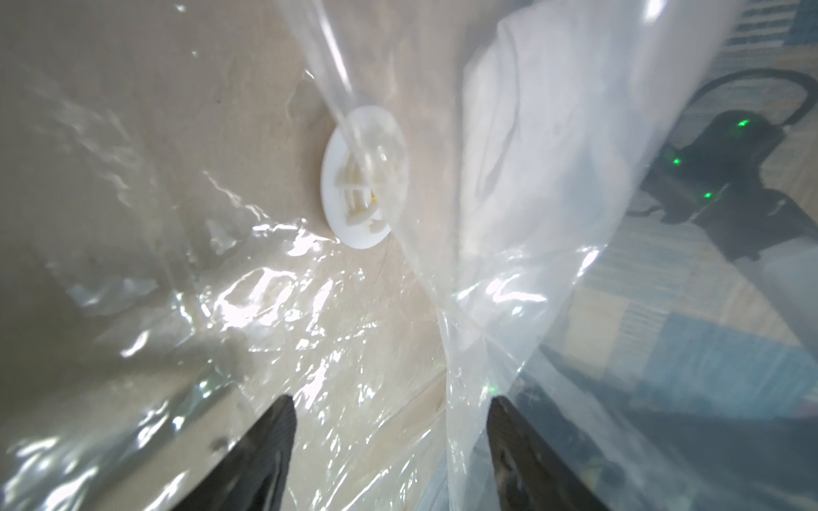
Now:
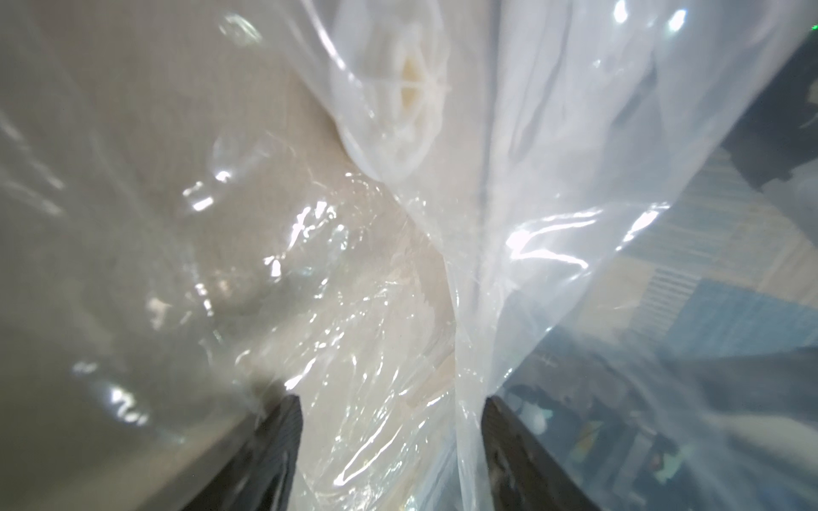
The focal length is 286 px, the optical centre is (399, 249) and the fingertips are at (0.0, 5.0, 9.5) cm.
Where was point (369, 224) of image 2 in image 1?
[348, 279]
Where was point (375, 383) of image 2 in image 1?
[355, 414]
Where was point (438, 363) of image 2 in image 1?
[417, 396]
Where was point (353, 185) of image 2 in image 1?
[334, 253]
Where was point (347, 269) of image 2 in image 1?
[330, 313]
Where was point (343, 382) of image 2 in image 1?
[327, 412]
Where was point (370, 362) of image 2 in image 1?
[350, 395]
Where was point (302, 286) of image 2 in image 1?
[293, 328]
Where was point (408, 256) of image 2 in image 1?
[383, 301]
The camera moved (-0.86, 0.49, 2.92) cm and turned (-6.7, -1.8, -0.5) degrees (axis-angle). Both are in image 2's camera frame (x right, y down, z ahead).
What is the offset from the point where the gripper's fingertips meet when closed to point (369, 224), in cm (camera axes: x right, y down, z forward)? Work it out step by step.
Match in image 1: (348, 279)
Lens distortion: small, but non-square pixels can throw off triangulation
Depth by eye ≈ 10.0 cm
Right of the camera = (x - centre x) × depth / focal length = (369 - 399) × 10.0 / 286 = -1.0 cm
Down from the camera = (y - centre y) × depth / focal length = (224 - 249) × 10.0 / 286 = -0.9 cm
From the fingertips = (right, down, depth) - fingertips = (-1.0, -0.9, 10.0) - (0.0, 5.0, 9.5) = (-1.0, -5.9, 0.5) cm
Between the fingers? no
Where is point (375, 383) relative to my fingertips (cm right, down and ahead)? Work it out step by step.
Match in image 1: (355, 414)
Lens distortion: small, but non-square pixels can throw off triangulation
Depth by eye ≈ 13.9 cm
Right of the camera ≈ -1.1 cm
Down from the camera ≈ 6.1 cm
From the fingertips = (right, down, depth) - fingertips = (-1.1, 6.1, 13.9) - (0.0, 5.0, 9.5) = (-1.1, 1.1, 4.4) cm
Between the fingers? no
